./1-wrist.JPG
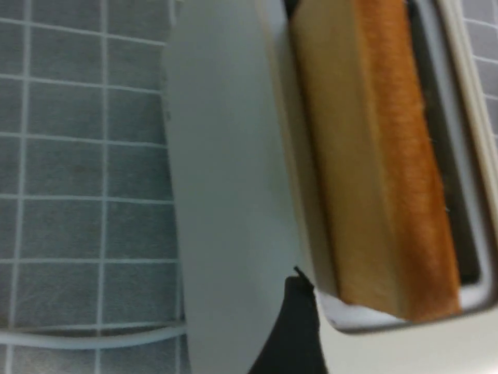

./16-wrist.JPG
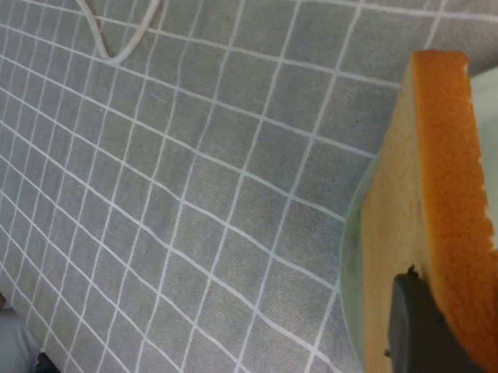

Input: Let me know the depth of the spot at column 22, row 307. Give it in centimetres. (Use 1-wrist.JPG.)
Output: 26.7 centimetres
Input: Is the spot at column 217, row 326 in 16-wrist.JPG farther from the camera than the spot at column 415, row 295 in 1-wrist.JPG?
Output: yep
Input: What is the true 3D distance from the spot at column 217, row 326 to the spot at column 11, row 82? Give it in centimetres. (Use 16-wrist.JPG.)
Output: 46.8 centimetres
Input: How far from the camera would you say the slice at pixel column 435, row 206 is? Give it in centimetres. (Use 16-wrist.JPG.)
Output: 10.3 centimetres
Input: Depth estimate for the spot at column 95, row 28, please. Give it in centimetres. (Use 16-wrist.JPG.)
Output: 47.3 centimetres
